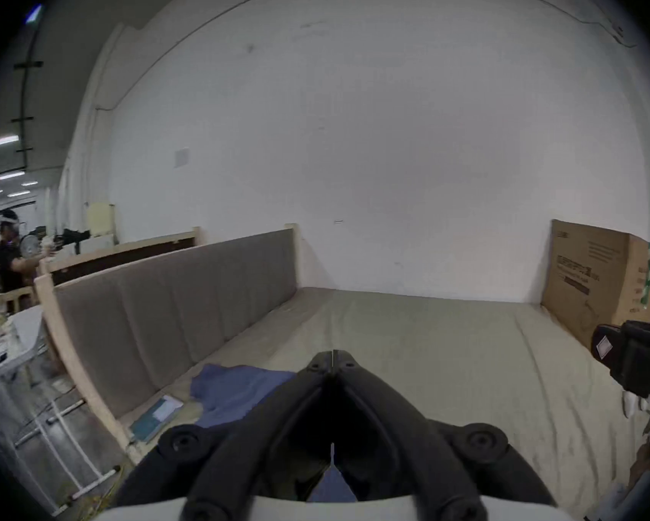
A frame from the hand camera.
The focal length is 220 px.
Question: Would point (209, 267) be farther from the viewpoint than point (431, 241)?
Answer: nope

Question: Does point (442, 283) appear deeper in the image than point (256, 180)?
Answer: nope

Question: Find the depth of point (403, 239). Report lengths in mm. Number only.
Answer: 1069

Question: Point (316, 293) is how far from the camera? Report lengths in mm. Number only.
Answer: 1177

